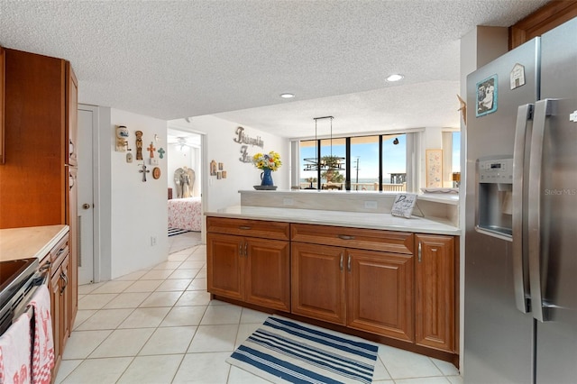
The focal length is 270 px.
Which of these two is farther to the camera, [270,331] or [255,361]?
[270,331]

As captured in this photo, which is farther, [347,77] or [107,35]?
[347,77]

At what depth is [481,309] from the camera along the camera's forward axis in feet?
4.34

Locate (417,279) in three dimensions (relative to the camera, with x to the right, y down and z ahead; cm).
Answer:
(85, 58, 177)

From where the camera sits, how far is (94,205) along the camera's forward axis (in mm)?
3131

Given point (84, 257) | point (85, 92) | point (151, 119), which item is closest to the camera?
point (85, 92)

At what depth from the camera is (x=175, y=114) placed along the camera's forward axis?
3.47m

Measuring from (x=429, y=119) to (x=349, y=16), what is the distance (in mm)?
4713

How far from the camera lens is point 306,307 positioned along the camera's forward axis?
7.07ft

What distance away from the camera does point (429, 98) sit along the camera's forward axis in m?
4.07

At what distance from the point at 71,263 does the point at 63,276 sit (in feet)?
1.28

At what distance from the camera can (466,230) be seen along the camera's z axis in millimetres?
1428

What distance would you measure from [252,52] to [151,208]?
9.07 feet

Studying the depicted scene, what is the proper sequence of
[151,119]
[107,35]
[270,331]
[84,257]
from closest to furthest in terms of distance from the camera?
[107,35]
[270,331]
[84,257]
[151,119]

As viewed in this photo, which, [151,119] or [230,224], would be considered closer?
[230,224]

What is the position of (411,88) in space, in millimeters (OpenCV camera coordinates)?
(1649, -1383, 3600)

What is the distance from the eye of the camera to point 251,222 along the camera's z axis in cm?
238

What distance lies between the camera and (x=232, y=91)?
2.64 metres

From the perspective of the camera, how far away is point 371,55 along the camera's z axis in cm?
189

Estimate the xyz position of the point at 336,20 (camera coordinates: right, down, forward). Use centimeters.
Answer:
(27, -95, 148)

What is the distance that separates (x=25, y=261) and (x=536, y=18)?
2.71 metres

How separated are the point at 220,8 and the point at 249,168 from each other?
4459 mm

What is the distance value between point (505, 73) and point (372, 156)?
19.9 feet
